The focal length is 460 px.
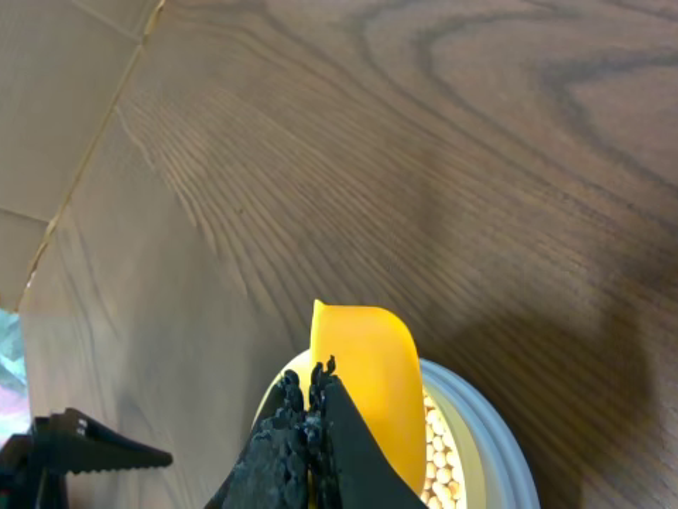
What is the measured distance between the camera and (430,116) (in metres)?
0.329

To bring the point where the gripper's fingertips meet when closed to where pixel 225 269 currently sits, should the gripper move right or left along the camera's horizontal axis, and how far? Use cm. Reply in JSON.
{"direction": "left", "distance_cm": 10.2}

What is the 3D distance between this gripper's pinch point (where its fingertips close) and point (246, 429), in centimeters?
29.8

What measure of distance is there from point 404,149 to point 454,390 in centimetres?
17.5

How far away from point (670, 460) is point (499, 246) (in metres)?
0.122

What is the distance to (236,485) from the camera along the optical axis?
0.199ft

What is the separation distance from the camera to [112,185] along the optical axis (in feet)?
2.265

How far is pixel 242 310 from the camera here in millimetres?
408

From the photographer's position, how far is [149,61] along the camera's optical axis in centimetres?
72.6

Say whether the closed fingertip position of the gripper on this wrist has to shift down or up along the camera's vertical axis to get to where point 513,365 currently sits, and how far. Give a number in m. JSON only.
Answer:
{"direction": "down", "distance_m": 0.024}

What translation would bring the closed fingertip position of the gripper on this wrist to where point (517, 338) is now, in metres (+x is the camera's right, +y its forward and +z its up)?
(0.104, 0.159, -0.010)

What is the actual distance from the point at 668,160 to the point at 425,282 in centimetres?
13.6

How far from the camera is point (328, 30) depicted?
1.417ft

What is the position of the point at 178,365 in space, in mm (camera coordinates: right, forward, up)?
(-162, 449, -112)

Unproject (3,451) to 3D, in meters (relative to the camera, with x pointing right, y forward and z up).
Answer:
(-0.195, 0.247, -0.115)

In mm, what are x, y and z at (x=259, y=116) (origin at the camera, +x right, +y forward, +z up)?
(-84, 472, 144)

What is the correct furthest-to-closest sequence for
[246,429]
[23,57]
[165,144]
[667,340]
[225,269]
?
[23,57], [165,144], [225,269], [246,429], [667,340]

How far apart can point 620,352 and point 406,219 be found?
0.145m

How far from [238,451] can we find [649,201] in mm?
323

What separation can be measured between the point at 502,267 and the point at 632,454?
10.4cm

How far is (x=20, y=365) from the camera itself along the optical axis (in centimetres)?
96.1

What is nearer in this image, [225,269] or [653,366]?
[653,366]

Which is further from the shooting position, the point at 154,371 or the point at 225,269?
the point at 154,371

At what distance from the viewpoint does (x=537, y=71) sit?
0.286 metres

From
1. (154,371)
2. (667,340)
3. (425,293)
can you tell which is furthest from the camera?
(154,371)

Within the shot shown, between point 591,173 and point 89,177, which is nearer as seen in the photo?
point 591,173

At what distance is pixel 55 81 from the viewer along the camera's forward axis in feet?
2.376
